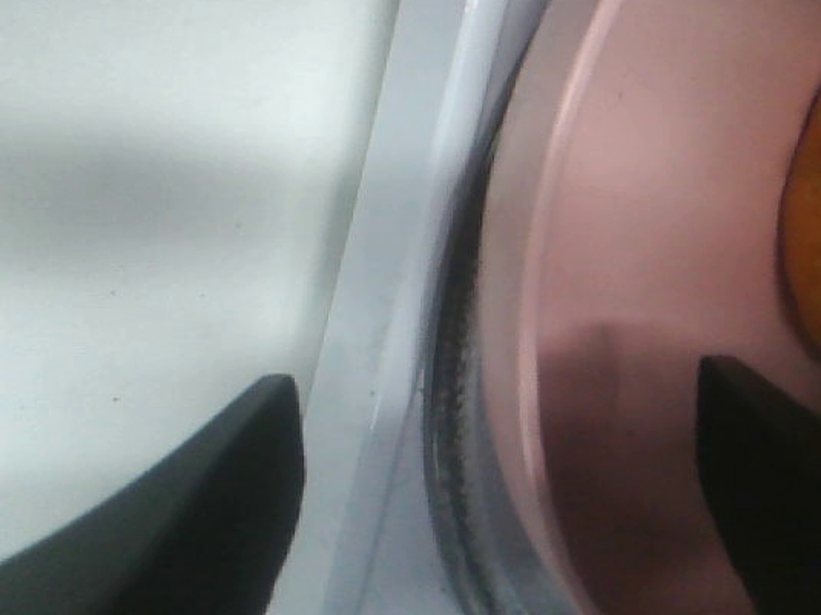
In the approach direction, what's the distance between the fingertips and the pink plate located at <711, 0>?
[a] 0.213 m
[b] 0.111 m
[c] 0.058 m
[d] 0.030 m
c

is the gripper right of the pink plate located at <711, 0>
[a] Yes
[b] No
b

